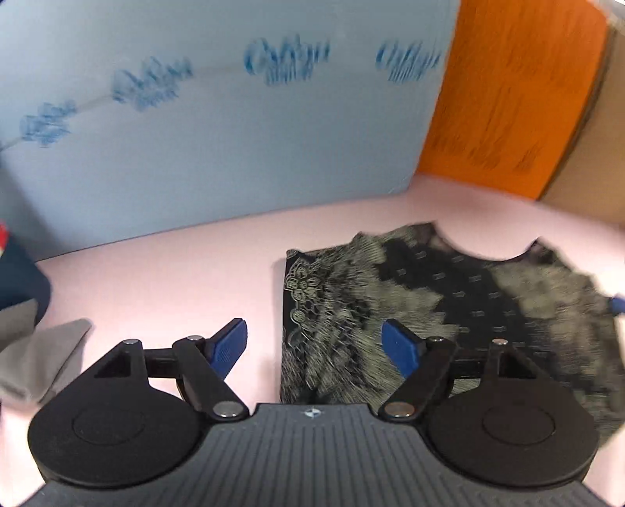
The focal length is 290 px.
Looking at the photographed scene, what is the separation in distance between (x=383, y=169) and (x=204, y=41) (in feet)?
0.60

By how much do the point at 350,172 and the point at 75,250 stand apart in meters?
0.28

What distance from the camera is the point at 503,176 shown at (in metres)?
0.27

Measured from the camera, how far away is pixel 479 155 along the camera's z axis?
256mm

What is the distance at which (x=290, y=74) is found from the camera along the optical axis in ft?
0.52

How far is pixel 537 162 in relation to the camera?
0.775ft

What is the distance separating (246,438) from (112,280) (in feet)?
0.75

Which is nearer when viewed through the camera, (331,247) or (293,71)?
(293,71)

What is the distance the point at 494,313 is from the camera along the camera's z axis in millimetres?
207

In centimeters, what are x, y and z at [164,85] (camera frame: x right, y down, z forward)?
(-9.2, -10.4, 14.0)

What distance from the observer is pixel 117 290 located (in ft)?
0.68

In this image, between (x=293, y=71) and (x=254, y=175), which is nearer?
(x=293, y=71)

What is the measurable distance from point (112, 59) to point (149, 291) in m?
0.17

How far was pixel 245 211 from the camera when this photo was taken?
25.1 centimetres

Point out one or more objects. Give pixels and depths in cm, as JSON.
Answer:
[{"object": "pink counter", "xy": [176, 273], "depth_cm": 22.1}]

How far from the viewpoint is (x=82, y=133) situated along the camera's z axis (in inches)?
5.49

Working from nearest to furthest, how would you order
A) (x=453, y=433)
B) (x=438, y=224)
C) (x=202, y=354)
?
(x=453, y=433) < (x=202, y=354) < (x=438, y=224)

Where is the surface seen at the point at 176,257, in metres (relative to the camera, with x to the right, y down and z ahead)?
(-0.116, 0.002, 0.230)
